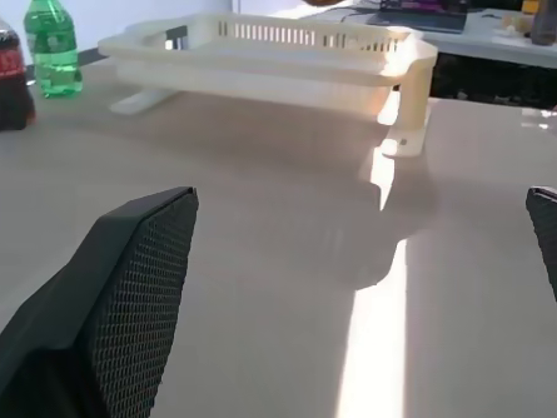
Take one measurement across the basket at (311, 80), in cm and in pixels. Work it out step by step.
True size ~ 36.8 cm
Endpoints: (99, 50), (428, 97)
Size in pixels = sqrt((428 - 99)**2 + (97 - 50)**2) = 332 px
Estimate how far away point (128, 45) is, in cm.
53.2
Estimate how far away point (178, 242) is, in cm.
9.2
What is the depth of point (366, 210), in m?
0.426
